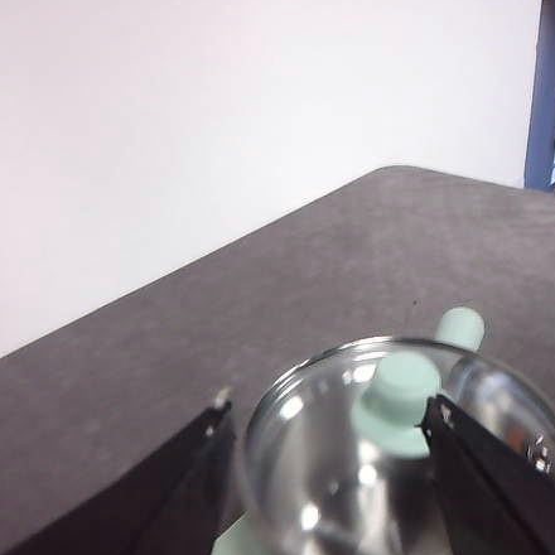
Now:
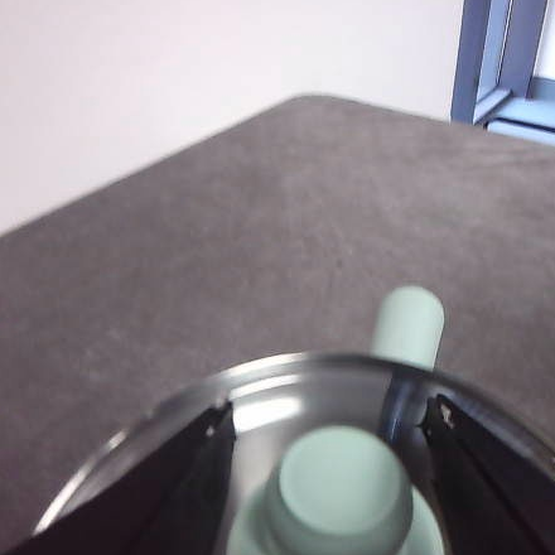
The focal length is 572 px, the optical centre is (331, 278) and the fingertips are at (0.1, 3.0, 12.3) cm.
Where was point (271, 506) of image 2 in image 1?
[375, 385]
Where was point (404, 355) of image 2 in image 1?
[453, 342]
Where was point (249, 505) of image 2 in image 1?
[362, 394]
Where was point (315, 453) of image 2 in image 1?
[399, 360]
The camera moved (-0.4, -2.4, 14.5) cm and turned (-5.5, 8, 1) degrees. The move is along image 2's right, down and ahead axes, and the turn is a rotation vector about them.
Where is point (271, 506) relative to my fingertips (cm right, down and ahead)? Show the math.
Match in image 1: (375, 385)
Lens distortion: small
Corrected for the turn = (375, 385) rotated by (5.5, -8, -1) degrees = (296, 329)
Disparity in y = 329 − 506 = -177 px
Pixels from centre = 329 − 278 = 51 px
Depth = (focal length × move down − pixels from centre × move ahead) / disparity = (572 × (-2.4) − 51 × 14.5) / (-177) = (-1372.8 − 739.5) / (-177) = -2112.3 / (-177) = 11.9 cm
Right of the camera = (x − centre x) × depth / focal length = (271 − 331) × 11.9 / 572 = -1.2 cm
Down from the camera = (y − centre y) × depth / focal length = (506 − 278) × 11.9 / 572 = 4.7 cm
Offset = (right, down, depth) − fingertips = (-1.2, 4.7, 11.9) − (0.1, 3.0, 12.3) = (-1.3, 1.7, -0.4) cm
Would the fingertips close on that exact spot? maybe
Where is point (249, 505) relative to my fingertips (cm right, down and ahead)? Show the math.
Match in image 1: (362, 394)
Lens distortion: small
Corrected for the turn = (362, 394) rotated by (5.5, -8, -1) degrees = (284, 338)
Disparity in y = 338 − 505 = -167 px
Pixels from centre = 338 − 278 = 60 px
Depth = (focal length × move down − pixels from centre × move ahead) / disparity = (572 × (-2.4) − 60 × 14.5) / (-167) = (-1372.8 − 870) / (-167) = -2242.8 / (-167) = 13.4 cm
Right of the camera = (x − centre x) × depth / focal length = (249 − 331) × 13.4 / 572 = -1.9 cm
Down from the camera = (y − centre y) × depth / focal length = (505 − 278) × 13.4 / 572 = 5.3 cm
Offset = (right, down, depth) − fingertips = (-1.9, 5.3, 13.4) − (0.1, 3.0, 12.3) = (-2.0, 2.3, 1.1) cm
Would the fingertips close on that exact spot? no
